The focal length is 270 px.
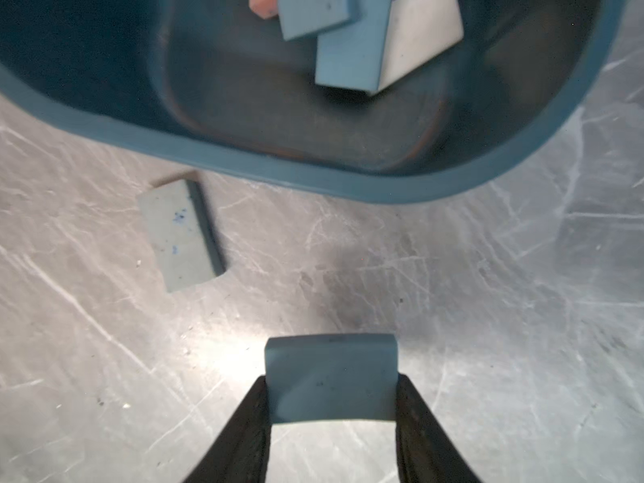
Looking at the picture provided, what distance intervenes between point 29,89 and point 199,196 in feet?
0.226

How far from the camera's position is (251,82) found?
0.404ft

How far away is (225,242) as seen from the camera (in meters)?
0.134

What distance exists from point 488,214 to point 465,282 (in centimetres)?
3.2

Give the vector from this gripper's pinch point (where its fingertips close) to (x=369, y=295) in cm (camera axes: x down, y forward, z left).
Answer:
(-2.5, 3.4, -1.8)

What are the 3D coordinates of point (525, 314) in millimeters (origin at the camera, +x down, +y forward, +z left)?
(32, 126, -97)

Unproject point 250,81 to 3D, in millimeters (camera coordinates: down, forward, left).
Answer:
(-68, 123, 32)

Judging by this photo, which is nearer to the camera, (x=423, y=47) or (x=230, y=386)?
(x=423, y=47)

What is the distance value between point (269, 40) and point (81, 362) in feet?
0.572

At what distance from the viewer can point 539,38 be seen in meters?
0.072

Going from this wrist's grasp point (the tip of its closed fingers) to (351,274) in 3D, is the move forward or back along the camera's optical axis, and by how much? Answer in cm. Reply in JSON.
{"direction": "forward", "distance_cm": 3.4}

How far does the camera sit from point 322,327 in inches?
5.23

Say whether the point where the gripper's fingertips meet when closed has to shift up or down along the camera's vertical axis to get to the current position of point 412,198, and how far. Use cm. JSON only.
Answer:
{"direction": "up", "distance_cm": 5.8}

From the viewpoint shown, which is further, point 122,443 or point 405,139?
point 122,443

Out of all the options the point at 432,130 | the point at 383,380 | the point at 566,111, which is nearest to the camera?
the point at 566,111

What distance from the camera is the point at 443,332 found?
129 millimetres

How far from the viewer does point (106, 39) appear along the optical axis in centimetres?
10.5

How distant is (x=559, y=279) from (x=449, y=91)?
96mm

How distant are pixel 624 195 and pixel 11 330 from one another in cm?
30.6

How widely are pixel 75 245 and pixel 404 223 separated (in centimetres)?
16.3

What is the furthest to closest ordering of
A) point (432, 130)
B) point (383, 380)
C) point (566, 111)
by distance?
point (432, 130) → point (383, 380) → point (566, 111)

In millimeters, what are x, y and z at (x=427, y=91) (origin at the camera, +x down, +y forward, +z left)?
(-61, 116, -46)

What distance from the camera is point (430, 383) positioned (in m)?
0.131

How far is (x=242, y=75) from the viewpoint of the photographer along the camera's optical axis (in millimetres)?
123

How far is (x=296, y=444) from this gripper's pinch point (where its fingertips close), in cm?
6.4

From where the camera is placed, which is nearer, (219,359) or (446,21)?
(446,21)

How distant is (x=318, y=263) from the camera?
5.15 inches
